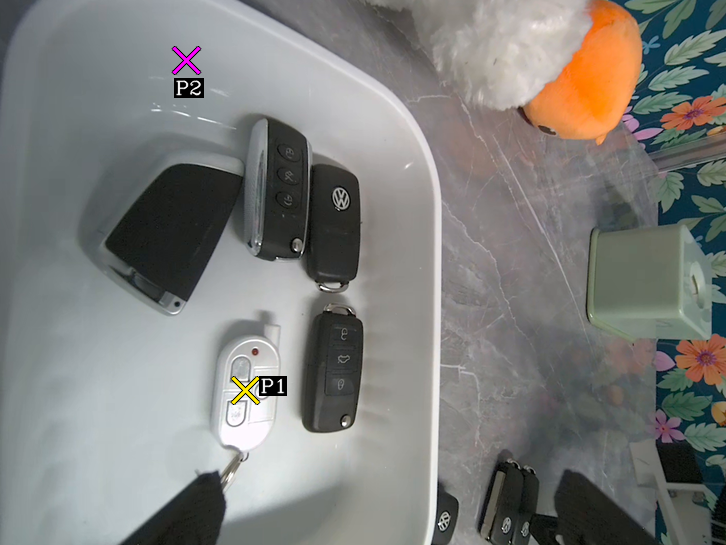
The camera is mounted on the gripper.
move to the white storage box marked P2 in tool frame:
Left by 0.08m, then up by 0.10m, then forward by 0.10m.
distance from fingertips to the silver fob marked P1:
0.11m.
